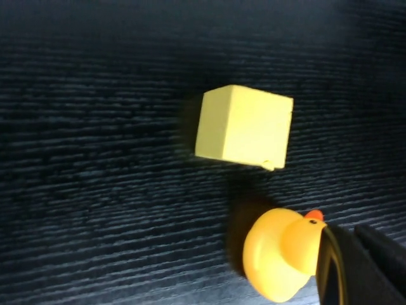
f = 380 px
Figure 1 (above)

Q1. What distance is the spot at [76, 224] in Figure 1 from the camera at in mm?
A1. 192 mm.

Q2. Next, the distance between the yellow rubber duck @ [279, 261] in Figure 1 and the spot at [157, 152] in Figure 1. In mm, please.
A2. 87 mm.

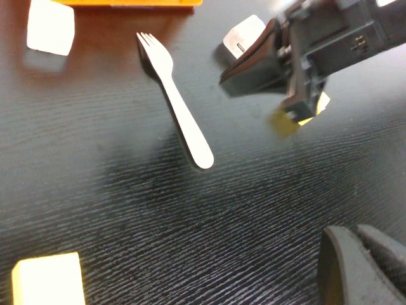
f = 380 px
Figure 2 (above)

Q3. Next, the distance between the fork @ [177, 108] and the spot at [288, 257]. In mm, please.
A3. 190 mm.

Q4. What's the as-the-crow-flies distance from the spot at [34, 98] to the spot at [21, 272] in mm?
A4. 158 mm.

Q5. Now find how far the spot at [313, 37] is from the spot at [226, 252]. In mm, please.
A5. 198 mm.

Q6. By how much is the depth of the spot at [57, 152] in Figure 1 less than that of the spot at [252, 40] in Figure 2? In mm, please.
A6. 295 mm.

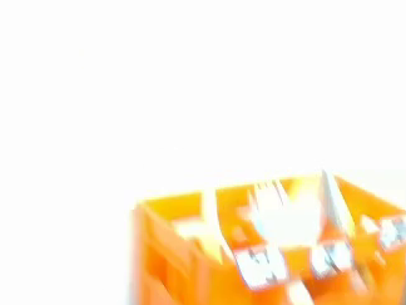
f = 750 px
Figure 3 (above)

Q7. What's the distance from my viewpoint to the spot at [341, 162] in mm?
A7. 718 mm.

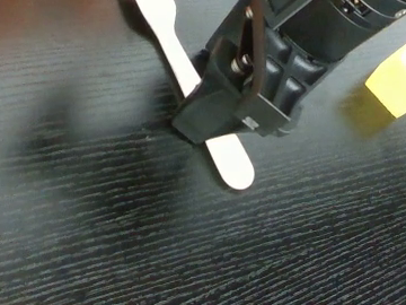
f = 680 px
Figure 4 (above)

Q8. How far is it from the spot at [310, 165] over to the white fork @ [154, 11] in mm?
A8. 138 mm.

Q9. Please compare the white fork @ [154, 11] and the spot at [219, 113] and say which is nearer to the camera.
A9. The spot at [219, 113].

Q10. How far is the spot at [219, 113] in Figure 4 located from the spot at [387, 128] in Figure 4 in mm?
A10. 184 mm.

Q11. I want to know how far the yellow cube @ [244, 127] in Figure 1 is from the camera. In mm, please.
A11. 186 mm.

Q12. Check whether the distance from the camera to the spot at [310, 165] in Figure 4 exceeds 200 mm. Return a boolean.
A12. True

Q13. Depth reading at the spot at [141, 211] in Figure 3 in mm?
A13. 625 mm.

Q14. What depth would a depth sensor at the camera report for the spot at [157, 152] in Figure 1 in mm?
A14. 207 mm.

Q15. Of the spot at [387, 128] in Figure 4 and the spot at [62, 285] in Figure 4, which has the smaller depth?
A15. The spot at [62, 285] in Figure 4.

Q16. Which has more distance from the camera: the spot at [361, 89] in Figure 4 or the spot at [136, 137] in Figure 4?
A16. The spot at [361, 89] in Figure 4.

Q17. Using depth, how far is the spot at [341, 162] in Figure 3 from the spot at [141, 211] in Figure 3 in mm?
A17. 209 mm.

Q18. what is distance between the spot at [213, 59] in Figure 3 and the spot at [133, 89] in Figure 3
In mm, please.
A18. 72 mm.

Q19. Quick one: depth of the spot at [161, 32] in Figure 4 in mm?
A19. 422 mm.

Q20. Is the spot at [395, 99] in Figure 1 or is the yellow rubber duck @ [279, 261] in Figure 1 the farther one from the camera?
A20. The spot at [395, 99] in Figure 1.

